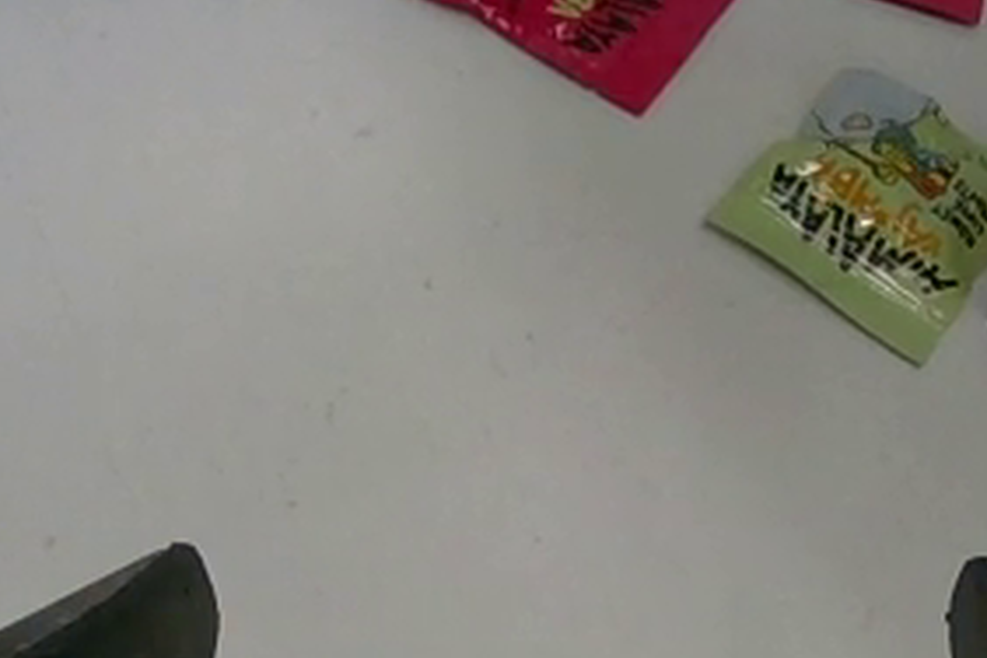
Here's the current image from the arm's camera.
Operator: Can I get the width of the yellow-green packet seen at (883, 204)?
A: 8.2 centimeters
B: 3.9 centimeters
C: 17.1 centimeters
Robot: A
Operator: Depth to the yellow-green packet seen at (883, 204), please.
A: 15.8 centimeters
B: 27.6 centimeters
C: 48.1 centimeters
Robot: C
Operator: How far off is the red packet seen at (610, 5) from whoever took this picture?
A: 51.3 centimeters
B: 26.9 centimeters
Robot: A
